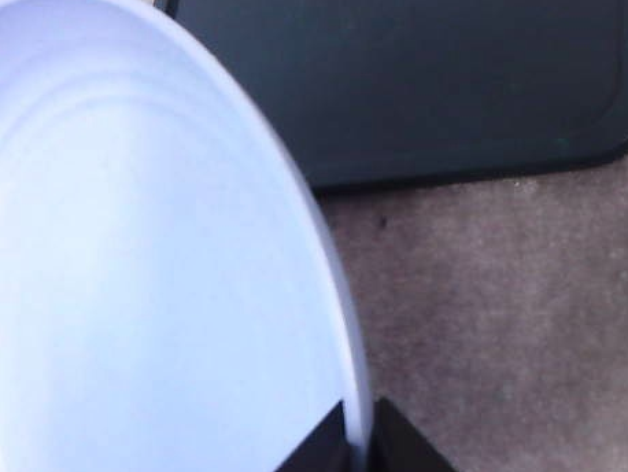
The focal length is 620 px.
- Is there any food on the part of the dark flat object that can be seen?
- No, none is visible.
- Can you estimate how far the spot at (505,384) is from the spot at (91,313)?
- The direct distance between the spot at (91,313) and the spot at (505,384) works out to 13.4 cm.
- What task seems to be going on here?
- Handling a pale, rimmed dish
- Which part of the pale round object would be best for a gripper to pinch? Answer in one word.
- Rim
